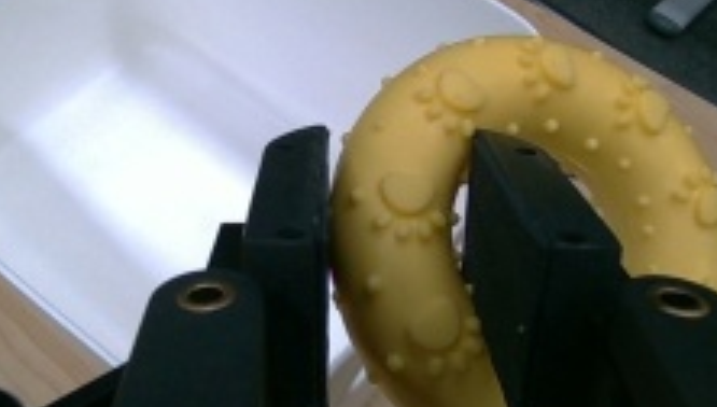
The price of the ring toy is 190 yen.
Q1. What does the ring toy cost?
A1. 190 yen

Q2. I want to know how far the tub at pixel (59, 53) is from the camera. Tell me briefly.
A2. I'd say 14.8 inches.

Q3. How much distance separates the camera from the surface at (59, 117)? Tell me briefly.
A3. Roughly 15.3 inches from the viewpoint.

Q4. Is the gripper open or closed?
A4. Partly open, around a ring

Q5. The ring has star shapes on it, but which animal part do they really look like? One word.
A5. Paws

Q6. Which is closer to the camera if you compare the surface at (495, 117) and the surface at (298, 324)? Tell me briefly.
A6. It's the surface at (298, 324).

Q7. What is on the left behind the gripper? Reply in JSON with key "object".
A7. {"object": "white tub"}

